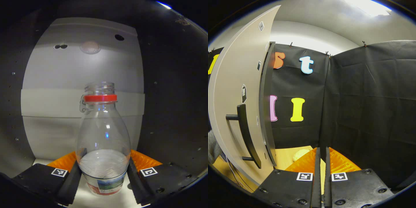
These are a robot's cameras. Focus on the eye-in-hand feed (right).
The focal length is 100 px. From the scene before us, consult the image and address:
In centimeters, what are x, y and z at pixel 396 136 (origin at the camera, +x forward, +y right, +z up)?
(41.5, 59.6, -27.2)

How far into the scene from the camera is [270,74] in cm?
55.5

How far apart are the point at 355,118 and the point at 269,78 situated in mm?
803

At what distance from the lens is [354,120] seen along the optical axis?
2.603 ft

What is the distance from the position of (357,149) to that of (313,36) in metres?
1.825

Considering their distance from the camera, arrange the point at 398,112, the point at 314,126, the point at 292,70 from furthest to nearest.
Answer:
the point at 314,126 > the point at 292,70 > the point at 398,112

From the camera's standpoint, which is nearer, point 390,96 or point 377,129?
point 390,96

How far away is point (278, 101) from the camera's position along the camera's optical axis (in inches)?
37.89

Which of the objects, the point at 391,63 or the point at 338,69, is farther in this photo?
the point at 338,69

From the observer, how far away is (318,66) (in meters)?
1.126

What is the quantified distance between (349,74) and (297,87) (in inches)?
23.47

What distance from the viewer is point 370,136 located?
61.6 cm

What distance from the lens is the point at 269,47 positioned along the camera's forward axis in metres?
0.367

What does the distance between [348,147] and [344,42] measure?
204.7 cm

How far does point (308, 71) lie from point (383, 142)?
3.741 feet

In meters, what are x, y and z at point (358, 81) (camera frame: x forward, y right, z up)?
(0.769, 0.428, 0.248)

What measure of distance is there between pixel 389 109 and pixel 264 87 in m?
0.814

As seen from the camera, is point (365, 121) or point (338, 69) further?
point (338, 69)

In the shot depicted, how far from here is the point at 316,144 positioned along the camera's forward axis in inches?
48.11

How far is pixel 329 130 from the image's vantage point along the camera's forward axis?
1114mm

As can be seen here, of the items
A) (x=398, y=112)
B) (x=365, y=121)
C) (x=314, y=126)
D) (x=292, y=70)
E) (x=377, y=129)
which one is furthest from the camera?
(x=314, y=126)

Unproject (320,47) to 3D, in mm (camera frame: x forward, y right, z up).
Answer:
(1148, 101, 965)

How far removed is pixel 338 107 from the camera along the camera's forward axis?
1008 mm
